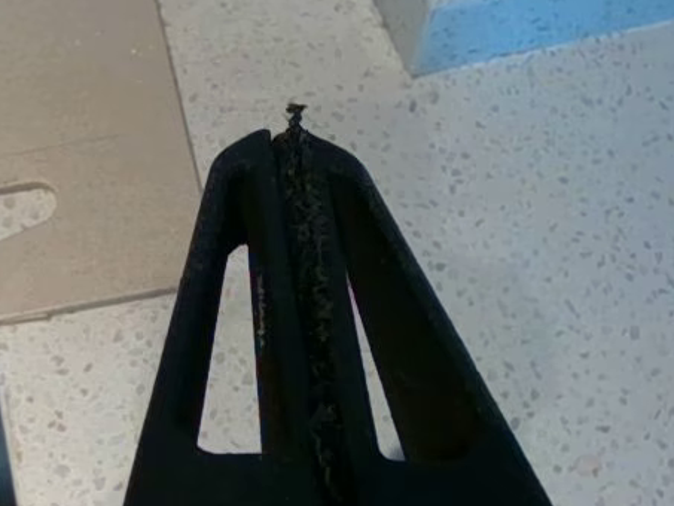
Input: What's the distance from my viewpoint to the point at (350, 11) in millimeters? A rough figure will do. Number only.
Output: 376
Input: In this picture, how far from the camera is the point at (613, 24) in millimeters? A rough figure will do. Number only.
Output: 380
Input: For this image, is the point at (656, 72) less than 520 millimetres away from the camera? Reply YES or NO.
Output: YES
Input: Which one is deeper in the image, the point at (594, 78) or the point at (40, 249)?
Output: point at (594, 78)
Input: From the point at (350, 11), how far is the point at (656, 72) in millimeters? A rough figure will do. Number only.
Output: 118
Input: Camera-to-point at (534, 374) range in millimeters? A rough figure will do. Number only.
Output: 325
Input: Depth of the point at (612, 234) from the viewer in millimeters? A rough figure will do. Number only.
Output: 350
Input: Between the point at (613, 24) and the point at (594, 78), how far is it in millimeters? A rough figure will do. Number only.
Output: 23
